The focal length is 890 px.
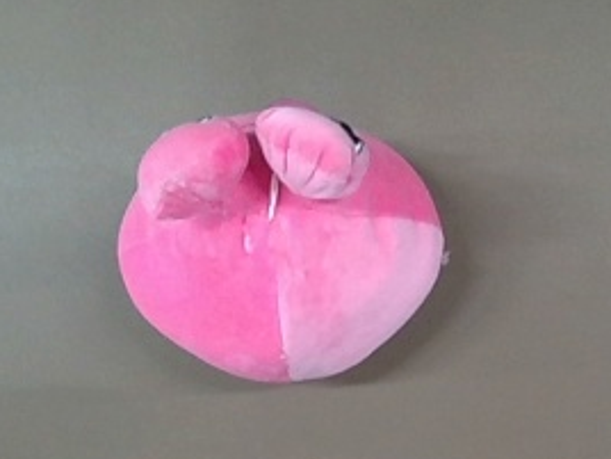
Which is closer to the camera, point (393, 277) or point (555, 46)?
point (393, 277)

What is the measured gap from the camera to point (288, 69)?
0.600 meters

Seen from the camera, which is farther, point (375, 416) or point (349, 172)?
point (375, 416)

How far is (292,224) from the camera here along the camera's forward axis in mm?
456

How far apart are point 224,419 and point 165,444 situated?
4.5 centimetres

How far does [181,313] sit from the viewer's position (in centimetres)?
49.7

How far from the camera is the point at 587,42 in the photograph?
0.568 m

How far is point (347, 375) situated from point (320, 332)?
0.399ft

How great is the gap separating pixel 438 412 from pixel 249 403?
0.422 feet

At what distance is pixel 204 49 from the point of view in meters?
0.609

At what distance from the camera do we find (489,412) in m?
0.572

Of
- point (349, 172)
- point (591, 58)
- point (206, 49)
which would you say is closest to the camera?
point (349, 172)

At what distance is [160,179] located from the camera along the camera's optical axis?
0.420m

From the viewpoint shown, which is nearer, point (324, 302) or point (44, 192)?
point (324, 302)

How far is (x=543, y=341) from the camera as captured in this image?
567mm

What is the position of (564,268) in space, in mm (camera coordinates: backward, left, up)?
(-567, -170, -25)

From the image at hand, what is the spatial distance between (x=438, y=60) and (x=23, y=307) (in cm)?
32.5

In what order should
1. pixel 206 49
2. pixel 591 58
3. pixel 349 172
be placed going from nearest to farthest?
pixel 349 172 < pixel 591 58 < pixel 206 49

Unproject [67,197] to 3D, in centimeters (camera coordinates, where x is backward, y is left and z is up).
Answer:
(-62.4, 15.7, 1.9)

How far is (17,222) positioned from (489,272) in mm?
319

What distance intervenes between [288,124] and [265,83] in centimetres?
18.9

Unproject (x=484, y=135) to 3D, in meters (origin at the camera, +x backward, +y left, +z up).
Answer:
(-0.578, -0.117, 0.060)

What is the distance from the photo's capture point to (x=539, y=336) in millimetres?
568
